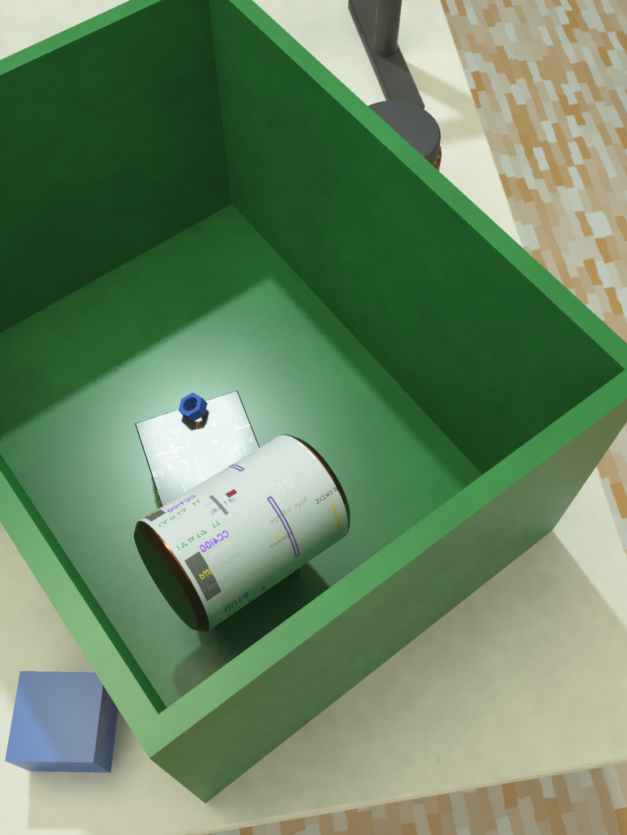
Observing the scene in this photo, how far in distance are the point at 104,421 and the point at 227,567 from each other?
0.235 m

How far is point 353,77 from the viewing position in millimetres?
853

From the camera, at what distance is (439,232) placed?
20.33 inches

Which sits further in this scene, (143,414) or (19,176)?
(143,414)

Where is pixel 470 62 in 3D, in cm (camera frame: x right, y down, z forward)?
(34.6, -78.3, 194.5)

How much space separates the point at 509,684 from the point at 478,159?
467 millimetres

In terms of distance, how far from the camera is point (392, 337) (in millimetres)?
651

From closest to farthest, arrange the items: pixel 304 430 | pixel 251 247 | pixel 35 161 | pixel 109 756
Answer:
pixel 109 756
pixel 35 161
pixel 304 430
pixel 251 247

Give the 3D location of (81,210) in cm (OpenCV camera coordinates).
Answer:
(-17.5, -15.6, 66.6)

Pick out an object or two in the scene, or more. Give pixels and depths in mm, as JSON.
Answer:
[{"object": "nut", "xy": [189, 403], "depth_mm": 602}, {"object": "can", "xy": [242, 531], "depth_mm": 487}]

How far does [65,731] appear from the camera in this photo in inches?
20.48

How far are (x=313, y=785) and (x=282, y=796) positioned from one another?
0.067ft

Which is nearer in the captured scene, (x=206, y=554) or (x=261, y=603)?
(x=206, y=554)

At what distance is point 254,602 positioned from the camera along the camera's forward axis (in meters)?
0.607

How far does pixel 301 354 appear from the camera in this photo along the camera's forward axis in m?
0.701

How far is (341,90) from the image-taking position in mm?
534

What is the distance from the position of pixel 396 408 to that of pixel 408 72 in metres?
0.360

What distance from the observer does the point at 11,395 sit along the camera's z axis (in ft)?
2.239
